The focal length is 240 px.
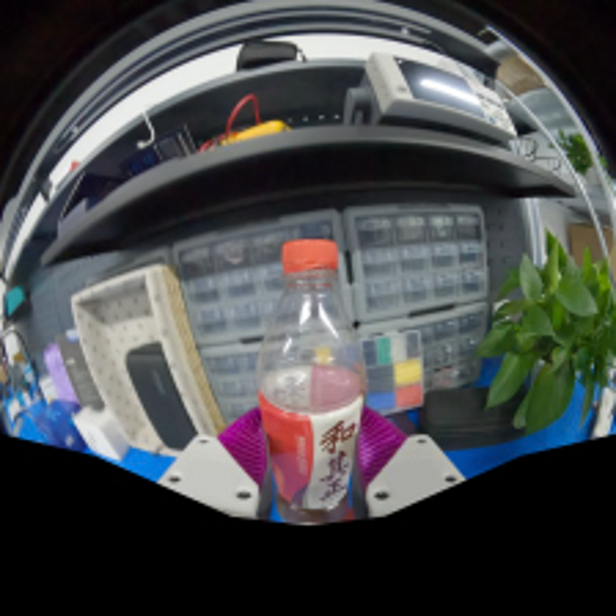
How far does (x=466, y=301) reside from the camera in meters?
0.375

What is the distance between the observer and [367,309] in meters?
0.373

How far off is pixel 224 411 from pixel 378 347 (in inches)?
12.28

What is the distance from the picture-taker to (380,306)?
37.3 cm

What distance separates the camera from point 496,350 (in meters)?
0.296

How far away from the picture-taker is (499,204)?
0.465 m

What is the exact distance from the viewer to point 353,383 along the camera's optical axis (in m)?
0.102

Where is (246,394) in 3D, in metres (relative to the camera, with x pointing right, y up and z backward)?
(-0.116, -0.161, -0.410)

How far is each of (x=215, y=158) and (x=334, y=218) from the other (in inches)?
7.50

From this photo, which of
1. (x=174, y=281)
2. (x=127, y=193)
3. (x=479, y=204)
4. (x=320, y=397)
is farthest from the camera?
(x=479, y=204)

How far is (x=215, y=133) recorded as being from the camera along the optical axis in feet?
1.372

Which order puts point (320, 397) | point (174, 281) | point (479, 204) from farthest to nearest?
point (479, 204) → point (174, 281) → point (320, 397)

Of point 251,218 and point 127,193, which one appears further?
point 251,218

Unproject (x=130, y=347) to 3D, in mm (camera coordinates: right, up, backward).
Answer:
(-355, -82, -373)

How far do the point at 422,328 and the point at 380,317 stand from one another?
8.2cm

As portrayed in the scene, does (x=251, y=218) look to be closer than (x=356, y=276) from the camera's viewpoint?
No

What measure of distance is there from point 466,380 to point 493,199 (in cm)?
49.3

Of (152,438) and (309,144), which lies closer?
(309,144)

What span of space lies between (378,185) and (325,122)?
0.707 feet

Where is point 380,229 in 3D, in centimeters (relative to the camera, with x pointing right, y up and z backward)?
(10.9, 11.8, -34.5)

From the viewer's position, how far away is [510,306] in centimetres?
32.8

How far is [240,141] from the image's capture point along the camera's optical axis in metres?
0.224

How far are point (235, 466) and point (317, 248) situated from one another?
3.87 inches
